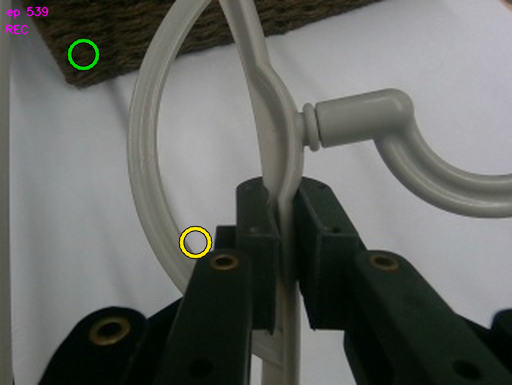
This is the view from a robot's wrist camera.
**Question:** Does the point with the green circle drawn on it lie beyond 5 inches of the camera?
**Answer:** Yes

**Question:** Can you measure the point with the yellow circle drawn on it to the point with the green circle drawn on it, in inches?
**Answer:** ~6.4 inches

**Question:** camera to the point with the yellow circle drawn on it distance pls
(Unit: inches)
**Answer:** ~9.1 inches

